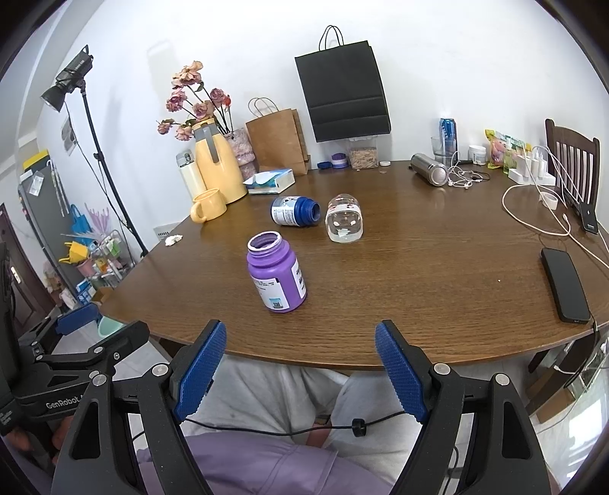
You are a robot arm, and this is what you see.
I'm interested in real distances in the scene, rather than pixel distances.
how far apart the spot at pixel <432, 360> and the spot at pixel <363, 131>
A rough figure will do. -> 68 cm
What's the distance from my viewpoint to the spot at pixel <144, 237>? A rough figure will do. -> 145 cm
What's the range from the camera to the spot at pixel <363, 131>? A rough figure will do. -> 64 cm
